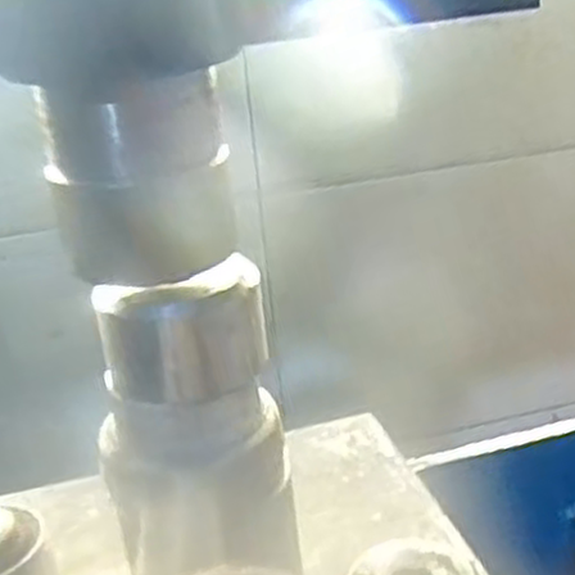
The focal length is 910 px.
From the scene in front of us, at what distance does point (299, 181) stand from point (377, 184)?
70mm

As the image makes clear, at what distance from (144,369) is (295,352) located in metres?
0.57

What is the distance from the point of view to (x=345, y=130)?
810mm

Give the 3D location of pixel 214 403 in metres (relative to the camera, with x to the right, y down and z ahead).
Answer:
(-0.021, 0.034, 0.269)

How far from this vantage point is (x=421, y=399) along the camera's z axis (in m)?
0.85

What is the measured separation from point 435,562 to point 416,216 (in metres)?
0.56

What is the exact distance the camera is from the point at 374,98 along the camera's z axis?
2.631 feet

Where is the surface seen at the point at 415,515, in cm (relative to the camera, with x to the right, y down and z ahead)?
(5.0, 9.0, 35.3)

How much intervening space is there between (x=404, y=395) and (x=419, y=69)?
295mm

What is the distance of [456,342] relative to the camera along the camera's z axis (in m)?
0.84

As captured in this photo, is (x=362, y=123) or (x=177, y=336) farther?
(x=362, y=123)

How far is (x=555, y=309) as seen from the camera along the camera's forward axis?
31.79 inches

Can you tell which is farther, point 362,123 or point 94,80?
point 362,123

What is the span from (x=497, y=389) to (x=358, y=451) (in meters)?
0.47

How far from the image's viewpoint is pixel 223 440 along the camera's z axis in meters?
0.27

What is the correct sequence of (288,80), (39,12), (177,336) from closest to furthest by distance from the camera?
(39,12) → (177,336) → (288,80)

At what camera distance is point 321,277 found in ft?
2.72

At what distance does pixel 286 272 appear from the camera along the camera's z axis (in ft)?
2.71

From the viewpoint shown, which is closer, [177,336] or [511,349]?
[177,336]

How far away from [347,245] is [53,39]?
0.61m

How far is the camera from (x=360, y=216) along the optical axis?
0.82 metres

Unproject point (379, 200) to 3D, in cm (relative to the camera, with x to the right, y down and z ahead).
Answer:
(8.2, -7.8, 81.9)

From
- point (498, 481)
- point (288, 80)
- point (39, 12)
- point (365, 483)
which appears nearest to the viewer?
point (39, 12)
